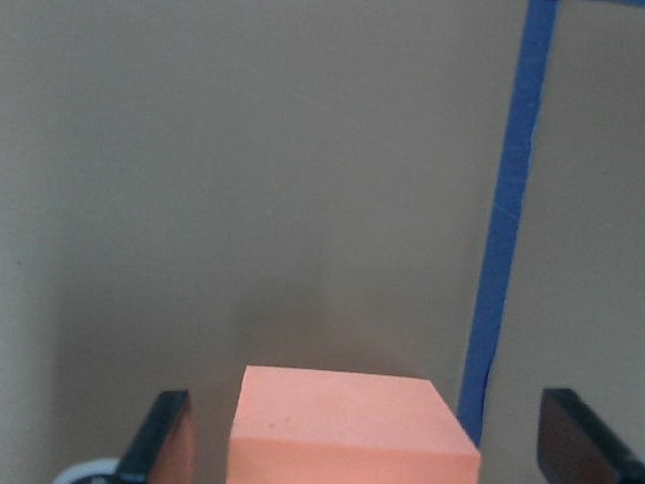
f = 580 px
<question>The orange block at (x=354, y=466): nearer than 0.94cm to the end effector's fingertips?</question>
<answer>no</answer>
